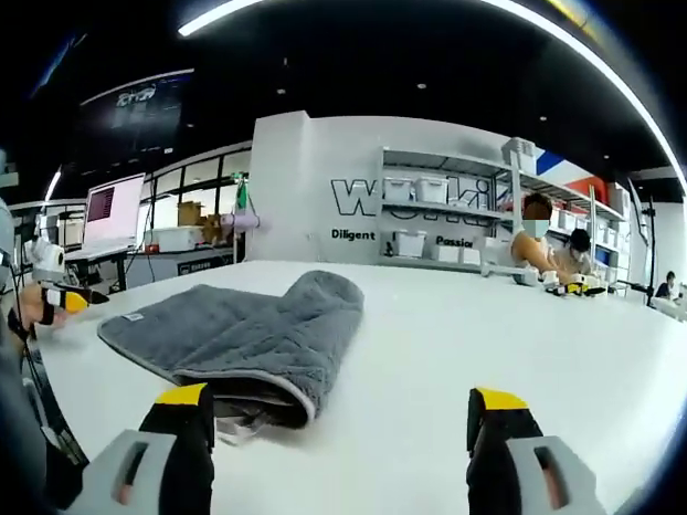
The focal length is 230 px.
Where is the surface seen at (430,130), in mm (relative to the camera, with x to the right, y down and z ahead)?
(1104, -1657, 2550)

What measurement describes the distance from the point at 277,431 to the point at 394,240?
2.404 metres

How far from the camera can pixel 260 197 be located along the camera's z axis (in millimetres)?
2695

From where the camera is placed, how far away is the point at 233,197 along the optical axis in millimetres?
3522

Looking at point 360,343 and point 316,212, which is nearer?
point 360,343

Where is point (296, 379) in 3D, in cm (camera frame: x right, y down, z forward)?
(-3.2, 8.1, 13.9)

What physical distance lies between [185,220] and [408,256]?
8.852 ft

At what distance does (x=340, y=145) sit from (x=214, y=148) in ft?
8.105

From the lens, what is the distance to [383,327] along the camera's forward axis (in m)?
0.365

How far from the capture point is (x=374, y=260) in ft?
9.155

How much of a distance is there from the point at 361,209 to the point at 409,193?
0.732m

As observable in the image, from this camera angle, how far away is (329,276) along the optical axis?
433 millimetres

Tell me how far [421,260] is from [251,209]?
191.0cm

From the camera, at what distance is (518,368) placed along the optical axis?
0.207m

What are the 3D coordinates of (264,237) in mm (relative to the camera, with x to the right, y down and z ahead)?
(-956, -260, 2726)

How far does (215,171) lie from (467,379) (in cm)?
445.7

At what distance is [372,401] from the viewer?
0.179m

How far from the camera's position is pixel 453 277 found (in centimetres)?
91.5

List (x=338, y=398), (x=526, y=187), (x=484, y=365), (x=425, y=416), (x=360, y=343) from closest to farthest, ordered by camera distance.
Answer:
(x=425, y=416), (x=338, y=398), (x=484, y=365), (x=360, y=343), (x=526, y=187)

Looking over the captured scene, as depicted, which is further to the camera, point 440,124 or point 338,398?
point 440,124

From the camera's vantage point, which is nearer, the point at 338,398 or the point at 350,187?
the point at 338,398

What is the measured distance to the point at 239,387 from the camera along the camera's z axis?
0.147m

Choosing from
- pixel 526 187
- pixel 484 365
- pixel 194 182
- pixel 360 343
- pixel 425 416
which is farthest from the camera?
pixel 194 182
